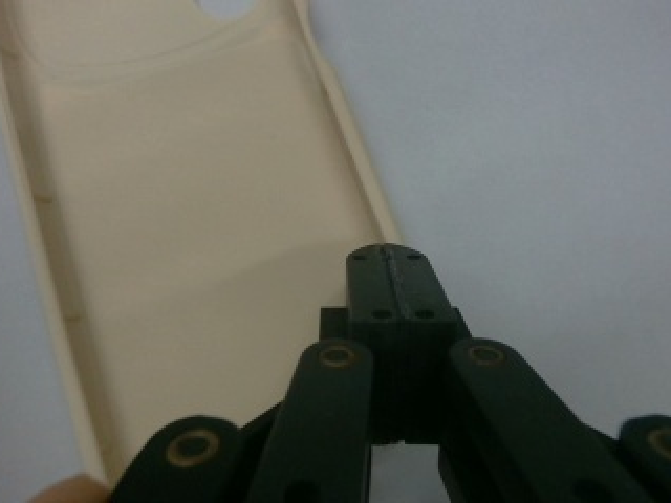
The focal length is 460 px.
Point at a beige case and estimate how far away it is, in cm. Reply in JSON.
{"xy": [202, 198], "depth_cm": 11.6}
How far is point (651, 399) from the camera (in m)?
0.115
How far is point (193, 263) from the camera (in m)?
0.113
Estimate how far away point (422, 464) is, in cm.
9.9
